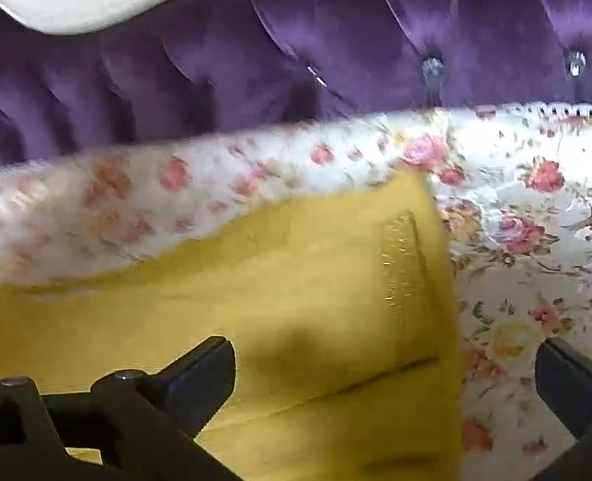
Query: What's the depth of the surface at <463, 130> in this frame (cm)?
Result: The camera is 31.1 centimetres from the surface at <463, 130>.
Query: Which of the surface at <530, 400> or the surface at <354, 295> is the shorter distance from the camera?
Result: Looks like the surface at <530, 400>.
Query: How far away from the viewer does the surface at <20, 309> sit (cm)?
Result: Approximately 32.2 centimetres.
